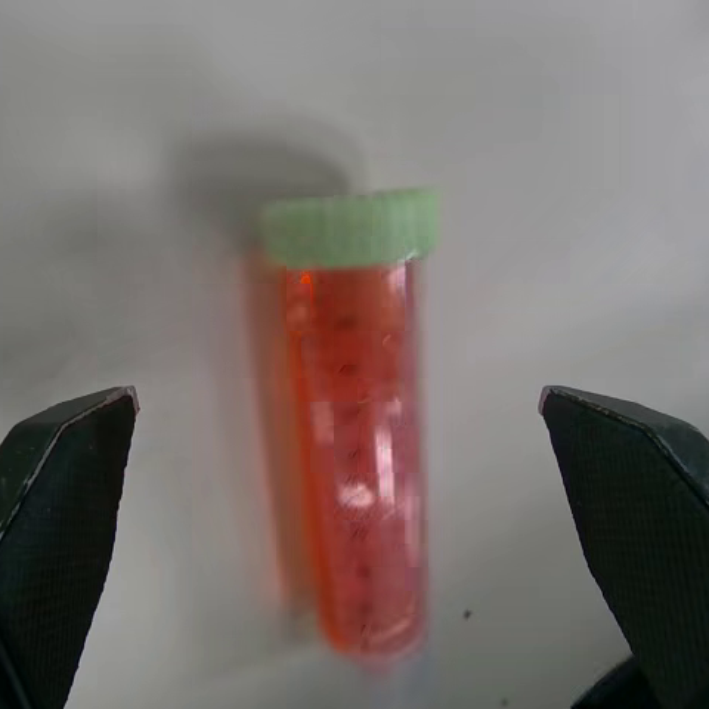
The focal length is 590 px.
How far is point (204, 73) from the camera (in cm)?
11.3
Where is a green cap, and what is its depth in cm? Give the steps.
Location: (383, 228)
Edge pixels: (348, 197), (353, 267)
Size in the image = √((353 − 348)² + (267 − 197)²) = 70 px
Physical size ≈ 1.3 cm
Distance from the camera = focal length × physical size / size in the image = 590 × 1.3 / 70 = 11.0 cm
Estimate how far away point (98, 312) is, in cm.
11.5
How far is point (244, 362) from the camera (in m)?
0.129
